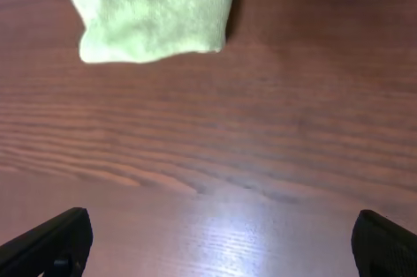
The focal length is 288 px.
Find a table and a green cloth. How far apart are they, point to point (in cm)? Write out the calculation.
Table: pixel (305, 122), depth ≈ 24.9 cm
Green cloth: pixel (155, 11), depth ≈ 25.9 cm
Offset across the image ≈ 16.6 cm
Depth offset = 25.9 − 24.9 = 1.0 cm
Distance = √(offset across the image² + depth offset²) = √(16.6² + 1.0²) = 16.6 cm
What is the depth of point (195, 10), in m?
0.251
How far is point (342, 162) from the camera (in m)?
0.241
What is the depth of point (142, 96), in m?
0.289
